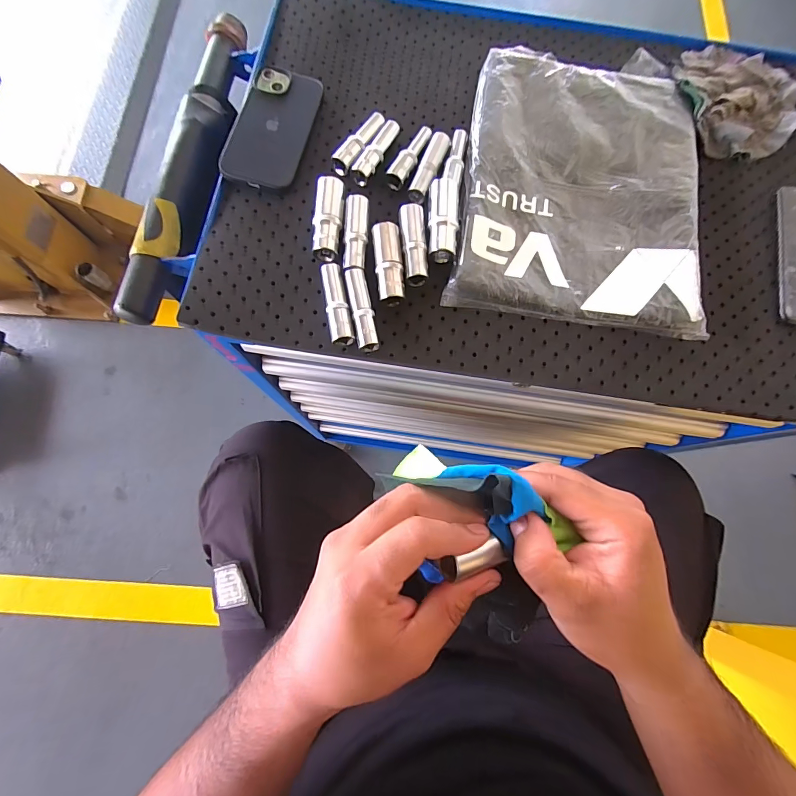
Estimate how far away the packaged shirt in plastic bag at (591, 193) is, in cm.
40.5
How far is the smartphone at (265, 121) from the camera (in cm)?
41.1
